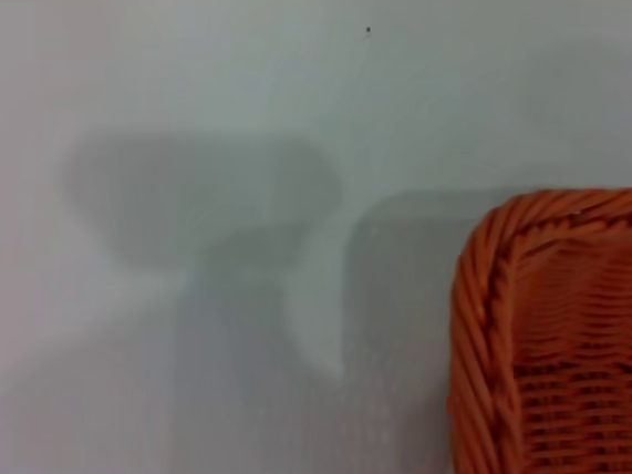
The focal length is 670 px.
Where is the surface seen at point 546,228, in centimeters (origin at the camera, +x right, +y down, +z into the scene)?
(6.2, -0.2, 18.3)

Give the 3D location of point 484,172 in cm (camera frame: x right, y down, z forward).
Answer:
(7.1, -2.7, 28.4)

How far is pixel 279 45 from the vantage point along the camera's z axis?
28.9cm

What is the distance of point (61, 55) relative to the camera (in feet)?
0.89

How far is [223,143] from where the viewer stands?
0.27 metres

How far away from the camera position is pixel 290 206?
0.27 m

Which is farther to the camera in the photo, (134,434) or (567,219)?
(134,434)

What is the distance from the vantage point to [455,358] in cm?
17.0

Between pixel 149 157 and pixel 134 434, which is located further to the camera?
pixel 149 157

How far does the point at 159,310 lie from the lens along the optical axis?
24.7 cm

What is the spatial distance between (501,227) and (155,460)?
0.459ft

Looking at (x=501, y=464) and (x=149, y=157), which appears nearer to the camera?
(x=501, y=464)

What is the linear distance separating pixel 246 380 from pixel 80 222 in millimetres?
86

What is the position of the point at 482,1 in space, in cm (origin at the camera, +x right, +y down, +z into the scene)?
(7.6, -10.7, 31.1)

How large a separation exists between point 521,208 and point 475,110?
0.12 m

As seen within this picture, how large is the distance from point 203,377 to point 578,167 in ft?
0.59

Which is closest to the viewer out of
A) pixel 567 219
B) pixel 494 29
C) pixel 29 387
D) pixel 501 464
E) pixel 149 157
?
pixel 501 464

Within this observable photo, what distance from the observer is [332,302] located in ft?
0.84

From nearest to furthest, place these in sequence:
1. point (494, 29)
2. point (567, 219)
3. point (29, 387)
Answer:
point (567, 219), point (29, 387), point (494, 29)

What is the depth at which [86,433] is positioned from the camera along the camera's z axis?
0.757 ft

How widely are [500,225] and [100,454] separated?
15.2 cm

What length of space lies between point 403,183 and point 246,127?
0.07 m

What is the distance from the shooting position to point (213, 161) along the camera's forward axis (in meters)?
0.27
